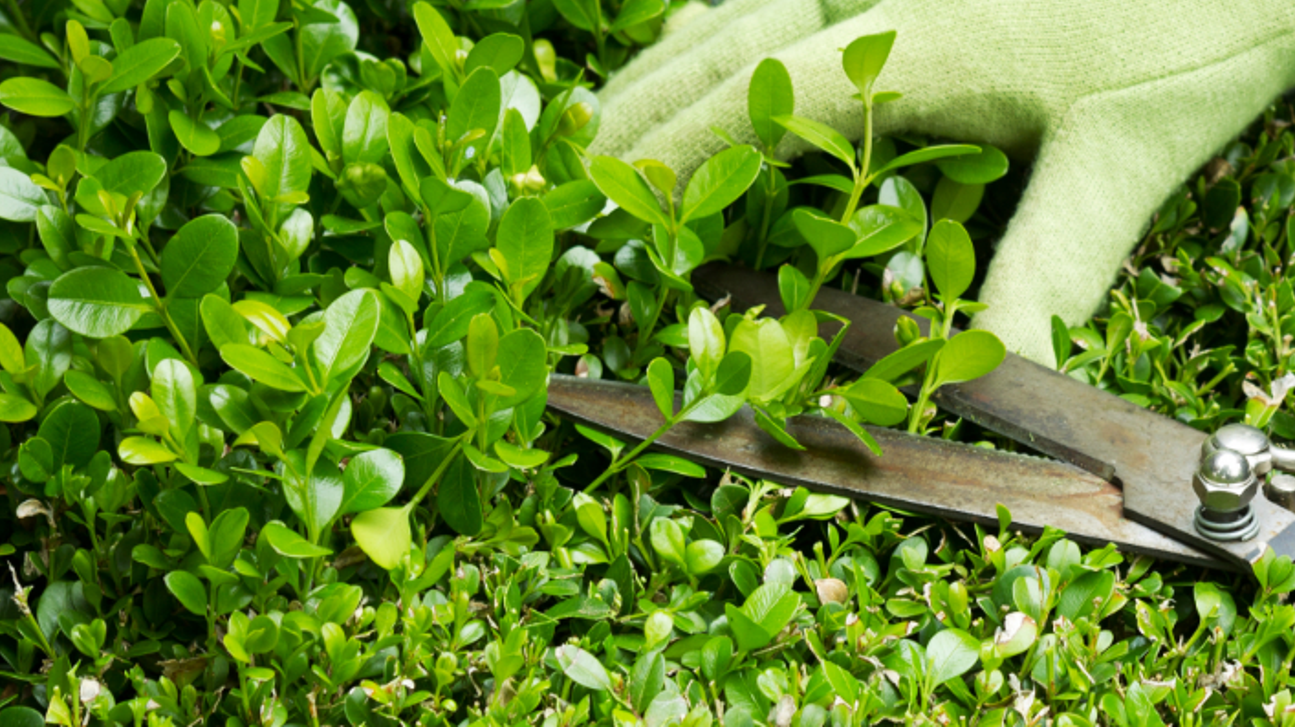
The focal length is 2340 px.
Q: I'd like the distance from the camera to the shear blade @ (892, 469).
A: That's 520 mm.
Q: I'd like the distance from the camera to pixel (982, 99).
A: That's 571 mm.
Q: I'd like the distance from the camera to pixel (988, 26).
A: That's 568 mm.
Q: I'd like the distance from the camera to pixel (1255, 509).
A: That's 523 mm.
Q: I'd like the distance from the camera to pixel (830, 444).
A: That's 523 mm.
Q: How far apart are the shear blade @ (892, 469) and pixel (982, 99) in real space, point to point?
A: About 101 mm, straight-line.
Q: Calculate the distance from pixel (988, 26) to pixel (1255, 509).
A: I'd say 134 mm.
